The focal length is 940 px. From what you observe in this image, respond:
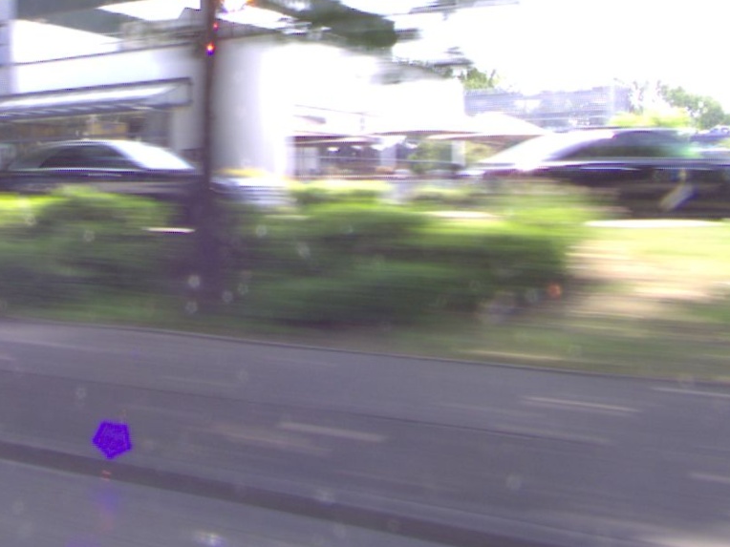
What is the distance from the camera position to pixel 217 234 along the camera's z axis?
923 centimetres

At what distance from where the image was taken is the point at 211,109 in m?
9.05

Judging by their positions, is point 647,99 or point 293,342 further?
point 647,99

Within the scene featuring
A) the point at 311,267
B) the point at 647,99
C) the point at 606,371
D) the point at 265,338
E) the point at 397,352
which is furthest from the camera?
the point at 647,99

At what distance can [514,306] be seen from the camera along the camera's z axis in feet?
32.9

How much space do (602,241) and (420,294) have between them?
4100 millimetres

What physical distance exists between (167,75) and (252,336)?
72.3 ft

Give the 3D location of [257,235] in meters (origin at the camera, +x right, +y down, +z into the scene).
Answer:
(-1.32, -0.44, 11.56)

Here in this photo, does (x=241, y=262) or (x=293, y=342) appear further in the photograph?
(x=241, y=262)

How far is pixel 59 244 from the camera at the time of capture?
10.8 metres

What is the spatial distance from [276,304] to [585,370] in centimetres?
300

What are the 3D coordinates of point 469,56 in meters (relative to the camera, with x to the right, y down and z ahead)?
(1.04, -2.14, 9.90)

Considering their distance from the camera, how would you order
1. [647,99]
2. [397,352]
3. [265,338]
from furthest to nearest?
[647,99] → [265,338] → [397,352]

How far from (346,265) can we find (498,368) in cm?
353

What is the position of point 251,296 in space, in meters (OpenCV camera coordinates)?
(-1.16, 0.23, 9.63)

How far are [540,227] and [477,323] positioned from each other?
6.47 feet

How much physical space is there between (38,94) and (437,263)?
81.3 feet

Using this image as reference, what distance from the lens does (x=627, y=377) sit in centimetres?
720

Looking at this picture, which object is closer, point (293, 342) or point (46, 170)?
point (293, 342)

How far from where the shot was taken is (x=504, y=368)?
7.38m

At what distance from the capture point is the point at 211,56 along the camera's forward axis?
9.01 meters

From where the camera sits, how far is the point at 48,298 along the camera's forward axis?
976 centimetres

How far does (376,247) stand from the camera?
10.9m
